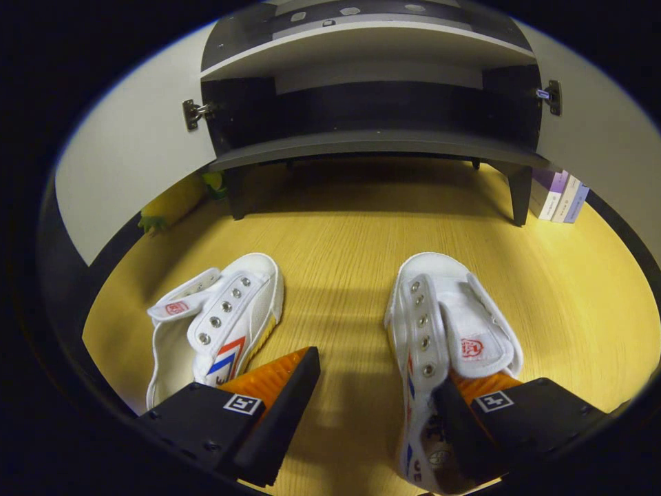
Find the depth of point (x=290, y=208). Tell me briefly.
Depth: 0.390 m.
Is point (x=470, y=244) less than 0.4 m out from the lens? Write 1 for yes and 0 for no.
1
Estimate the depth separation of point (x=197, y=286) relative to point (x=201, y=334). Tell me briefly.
Estimated 0.048 m.
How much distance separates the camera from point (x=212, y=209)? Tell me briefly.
Roughly 0.471 m from the viewpoint.
